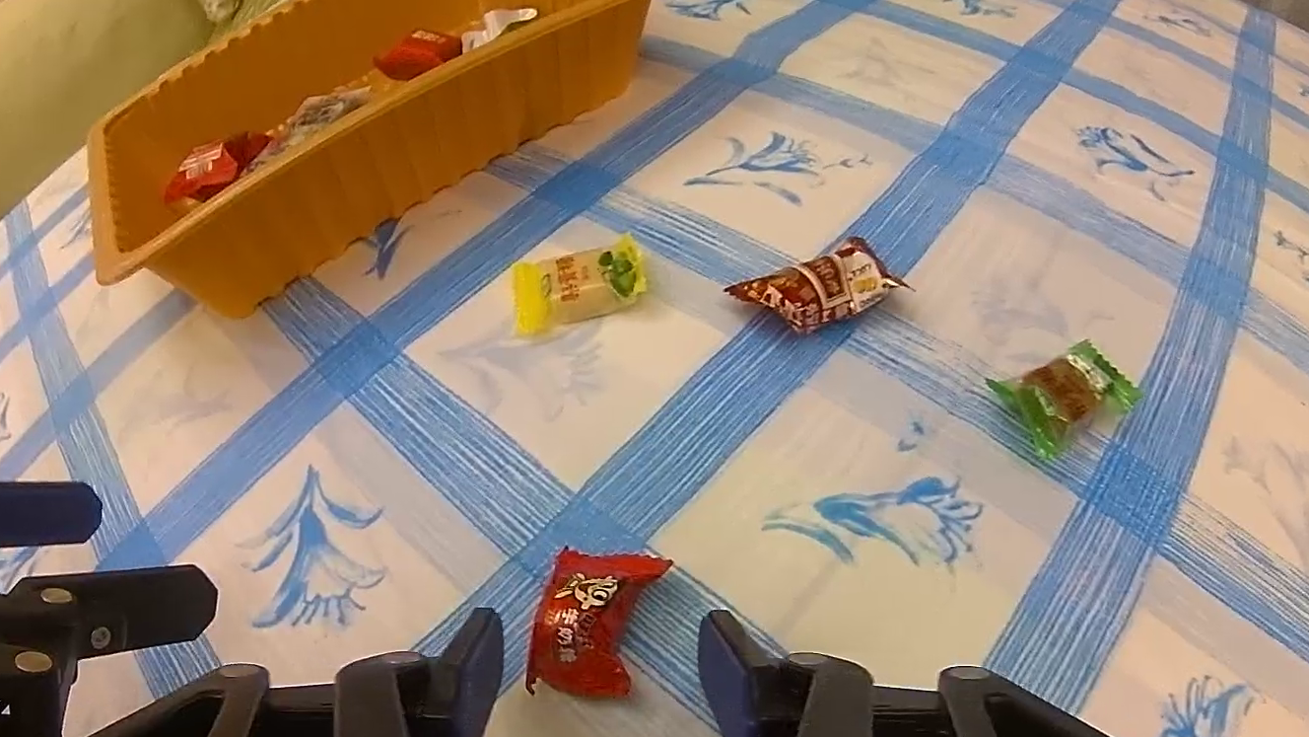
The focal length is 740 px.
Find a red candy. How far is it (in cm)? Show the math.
Position in the image: (591, 624)
Opposite edges: (569, 693), (614, 555)
Size in pixels = sqrt((614 - 569)^2 + (693 - 555)^2) = 145 px
True size: about 3.5 cm
Distance from the camera = focal length * true size / size in pixels = 740 * 3.5 / 145 = 17.9 cm
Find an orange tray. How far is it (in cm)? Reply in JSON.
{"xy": [444, 163], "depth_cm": 28.7}
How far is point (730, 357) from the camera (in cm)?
22.2
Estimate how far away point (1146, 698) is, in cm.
13.9
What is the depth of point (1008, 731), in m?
0.074
